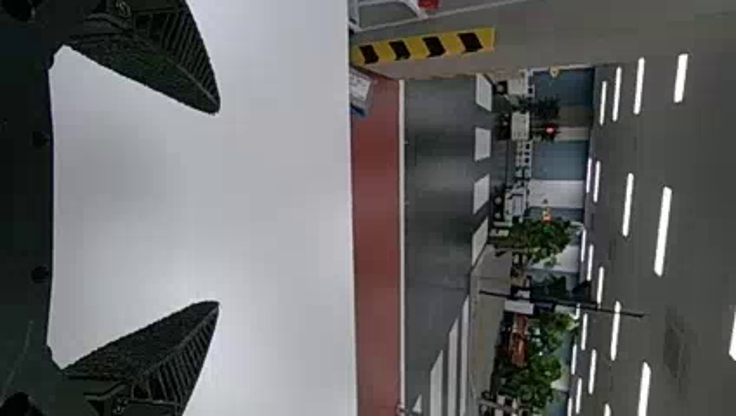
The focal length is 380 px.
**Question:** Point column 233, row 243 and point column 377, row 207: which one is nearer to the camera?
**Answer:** point column 233, row 243

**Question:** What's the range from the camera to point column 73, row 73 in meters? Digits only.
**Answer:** 0.22

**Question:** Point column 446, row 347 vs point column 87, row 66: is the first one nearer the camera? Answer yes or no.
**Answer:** No.

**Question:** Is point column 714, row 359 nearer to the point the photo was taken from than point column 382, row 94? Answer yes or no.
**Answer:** No.

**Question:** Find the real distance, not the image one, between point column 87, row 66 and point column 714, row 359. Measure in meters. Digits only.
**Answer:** 5.27

